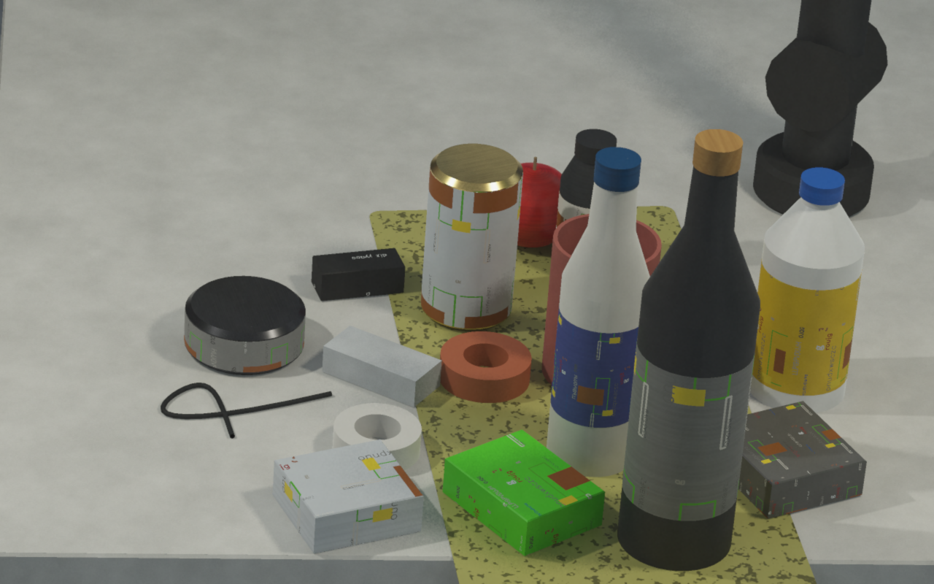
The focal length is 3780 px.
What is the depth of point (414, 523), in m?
2.488
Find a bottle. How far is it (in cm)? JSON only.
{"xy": [692, 378], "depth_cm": 239.7}
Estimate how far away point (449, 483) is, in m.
2.524
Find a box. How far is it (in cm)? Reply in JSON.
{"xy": [796, 461], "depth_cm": 254.2}
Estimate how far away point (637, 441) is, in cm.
244.4
